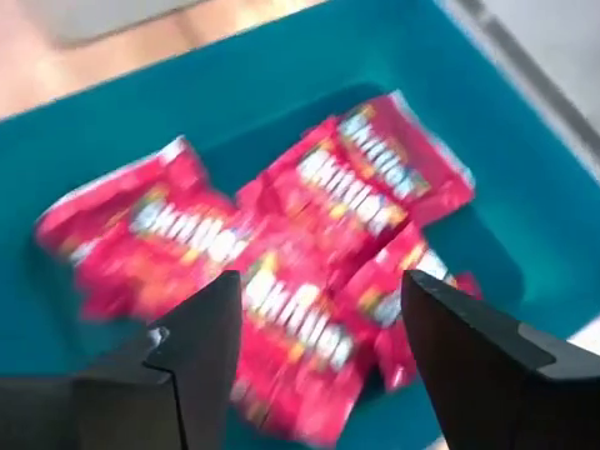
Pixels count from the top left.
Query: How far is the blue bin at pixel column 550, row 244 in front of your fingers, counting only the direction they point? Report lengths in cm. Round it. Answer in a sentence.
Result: The gripper's remaining advance to be level with the blue bin is 10 cm.
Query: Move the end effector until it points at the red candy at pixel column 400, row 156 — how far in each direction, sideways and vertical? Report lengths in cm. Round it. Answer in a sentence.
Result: The planar move that aligns the end effector with the red candy at pixel column 400, row 156 is 5 cm right and 1 cm up.
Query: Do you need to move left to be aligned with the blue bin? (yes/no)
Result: No
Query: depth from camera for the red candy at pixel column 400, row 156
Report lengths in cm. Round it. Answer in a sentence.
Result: From where the picture was taken, the red candy at pixel column 400, row 156 is about 24 cm away.
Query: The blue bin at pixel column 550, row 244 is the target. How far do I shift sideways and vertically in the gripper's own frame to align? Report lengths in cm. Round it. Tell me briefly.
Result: Move 12 cm right and 3 cm down.
